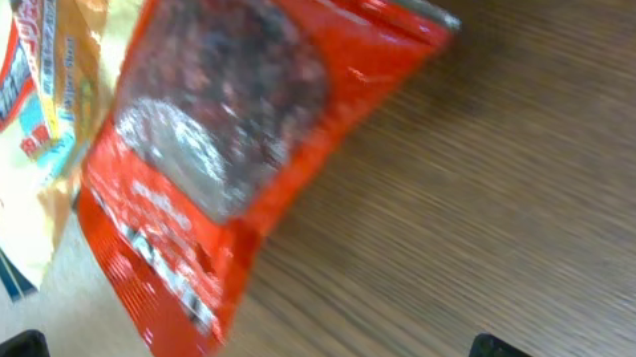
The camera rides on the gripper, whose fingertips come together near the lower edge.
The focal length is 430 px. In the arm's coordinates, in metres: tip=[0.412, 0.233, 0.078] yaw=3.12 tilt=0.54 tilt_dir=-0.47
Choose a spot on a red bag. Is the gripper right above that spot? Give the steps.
Red bag: pixel (276, 44)
Where the gripper would land: (361, 247)
Error right in the image ≈ -0.023 m
Error up in the image ≈ 0.074 m
Image right, in the arm's axes = (cos(yaw), sin(yaw)) = (cos(3.12), sin(3.12)) = (-1.000, 0.022)
Image up, in the arm's axes = (-sin(yaw), cos(yaw)) = (-0.022, -1.000)
Move = error right × image right + error up × image up = -0.023 × (-1.000, 0.022) + 0.074 × (-0.022, -1.000) = (0.021, -0.075) m
New position = tip + move = (0.412, 0.233) + (0.021, -0.075) = (0.433, 0.158) m
Distance to move = √(0.021² + (-0.075)²) = 0.078 m
Lined up (within 0.02 m)? 0.078 ≥ 0.02, so no
